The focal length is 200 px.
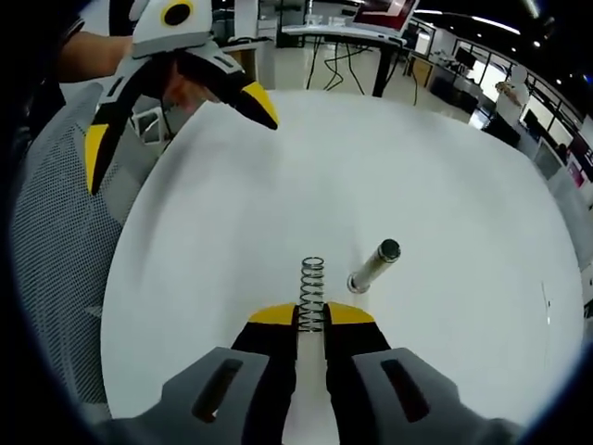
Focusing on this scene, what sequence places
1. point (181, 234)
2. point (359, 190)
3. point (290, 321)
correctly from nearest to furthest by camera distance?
point (290, 321)
point (181, 234)
point (359, 190)

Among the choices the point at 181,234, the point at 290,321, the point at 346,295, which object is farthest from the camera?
the point at 181,234

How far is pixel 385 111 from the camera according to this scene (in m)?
0.310

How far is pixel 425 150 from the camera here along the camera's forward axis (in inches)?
9.54

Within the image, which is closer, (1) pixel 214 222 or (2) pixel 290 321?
(2) pixel 290 321

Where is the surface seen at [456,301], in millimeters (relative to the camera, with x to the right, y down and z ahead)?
(130, 70, 118)

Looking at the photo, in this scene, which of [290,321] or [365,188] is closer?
[290,321]

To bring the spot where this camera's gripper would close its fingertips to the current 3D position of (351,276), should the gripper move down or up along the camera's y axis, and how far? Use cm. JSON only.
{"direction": "up", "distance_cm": 2.0}

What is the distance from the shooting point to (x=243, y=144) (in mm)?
220

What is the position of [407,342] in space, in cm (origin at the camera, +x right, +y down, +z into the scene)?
(7.3, 8.7, 10.4)

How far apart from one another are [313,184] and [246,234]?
7.8cm

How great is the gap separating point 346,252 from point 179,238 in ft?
0.459

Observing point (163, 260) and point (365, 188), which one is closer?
point (163, 260)

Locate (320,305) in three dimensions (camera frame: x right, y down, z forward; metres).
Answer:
(0.010, 0.056, 0.118)

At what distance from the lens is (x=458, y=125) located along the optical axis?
35.0 centimetres

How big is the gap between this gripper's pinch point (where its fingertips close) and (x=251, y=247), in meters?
0.063

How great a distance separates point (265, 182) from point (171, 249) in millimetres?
107

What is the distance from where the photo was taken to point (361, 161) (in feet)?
0.686

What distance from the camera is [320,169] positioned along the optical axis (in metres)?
0.198

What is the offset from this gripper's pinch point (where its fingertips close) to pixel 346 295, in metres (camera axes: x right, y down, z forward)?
(0.025, -0.009, 0.000)

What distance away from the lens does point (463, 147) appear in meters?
0.276

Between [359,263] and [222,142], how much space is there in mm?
214

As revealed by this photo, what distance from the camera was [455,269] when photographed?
136 millimetres

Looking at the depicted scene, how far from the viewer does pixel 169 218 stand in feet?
0.508

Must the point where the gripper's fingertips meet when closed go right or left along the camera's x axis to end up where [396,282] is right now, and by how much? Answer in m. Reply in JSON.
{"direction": "right", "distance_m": 0.065}

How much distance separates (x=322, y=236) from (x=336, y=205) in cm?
3.5

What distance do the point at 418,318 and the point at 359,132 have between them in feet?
0.784
